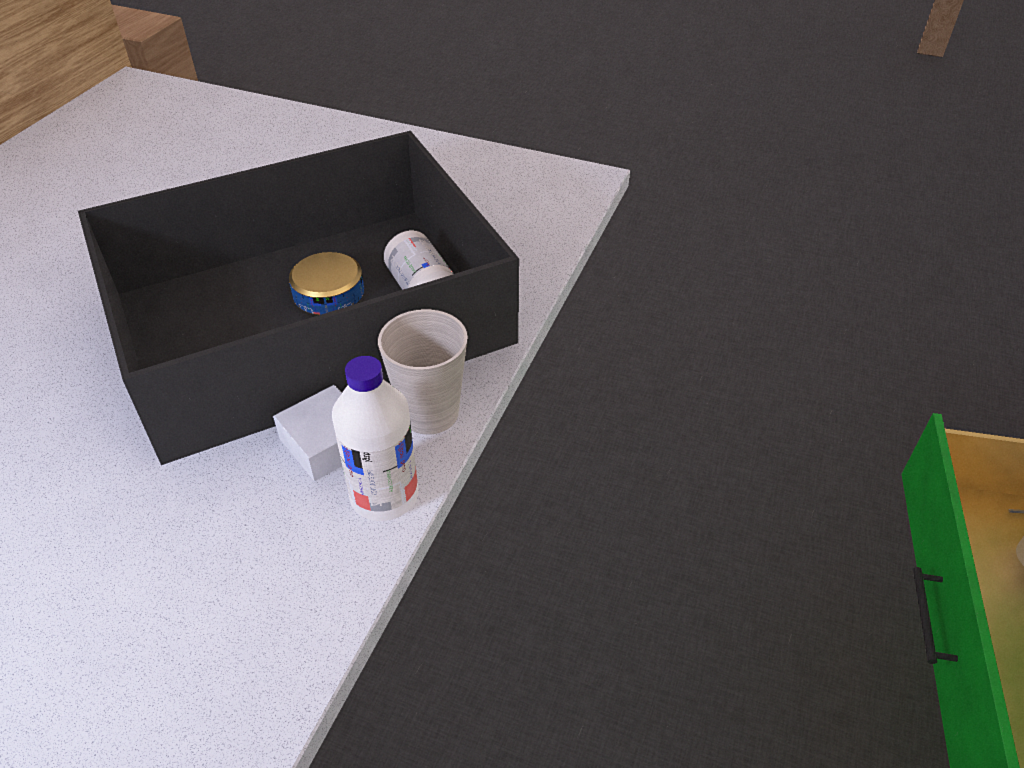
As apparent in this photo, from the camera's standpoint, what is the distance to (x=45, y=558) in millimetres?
774

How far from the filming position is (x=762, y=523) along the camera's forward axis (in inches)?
65.09

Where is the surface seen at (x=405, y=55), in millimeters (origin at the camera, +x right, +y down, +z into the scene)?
(-387, -1193, 3105)

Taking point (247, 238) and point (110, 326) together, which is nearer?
point (110, 326)

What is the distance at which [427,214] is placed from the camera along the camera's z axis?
3.643 ft

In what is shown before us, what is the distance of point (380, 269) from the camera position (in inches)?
42.14

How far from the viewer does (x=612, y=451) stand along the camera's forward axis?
178.1cm

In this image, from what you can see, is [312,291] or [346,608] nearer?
[346,608]

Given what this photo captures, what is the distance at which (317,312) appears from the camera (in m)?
1.000

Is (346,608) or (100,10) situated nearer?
(346,608)

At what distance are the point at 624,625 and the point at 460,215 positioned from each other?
2.752 ft

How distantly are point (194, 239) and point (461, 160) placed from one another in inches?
16.27

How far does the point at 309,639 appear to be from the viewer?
0.719 m

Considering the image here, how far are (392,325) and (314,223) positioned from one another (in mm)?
322

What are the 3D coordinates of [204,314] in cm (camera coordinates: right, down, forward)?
(-36.3, -8.2, 100.9)

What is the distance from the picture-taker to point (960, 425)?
1.835 metres

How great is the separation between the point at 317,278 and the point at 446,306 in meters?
0.199
